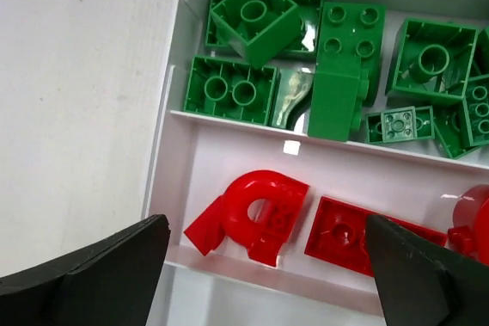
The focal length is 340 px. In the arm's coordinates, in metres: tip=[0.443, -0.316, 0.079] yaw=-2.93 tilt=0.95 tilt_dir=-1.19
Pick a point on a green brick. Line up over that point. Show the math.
Green brick: pixel (432, 58)
Going straight down, the gripper lands at: (279, 217)
Gap right in the picture: about 0.075 m
Gap up in the picture: about 0.073 m
Picture right, in the arm's axes = (cos(yaw), sin(yaw)) = (cos(-2.93), sin(-2.93)) = (-0.978, -0.210)
Picture up, in the arm's axes = (-sin(yaw), cos(yaw)) = (0.210, -0.978)
Move = gap right * picture right + gap up * picture up = 0.075 * (-0.978, -0.210) + 0.073 * (0.210, -0.978) = (-0.058, -0.087) m
Target = tip + move = (0.443, -0.316) + (-0.058, -0.087) = (0.385, -0.403) m
Length of the move = sqrt((-0.058)^2 + (-0.087)^2) = 0.105 m
Already lined up (within 0.02 m)? 0.105 >= 0.02, so no
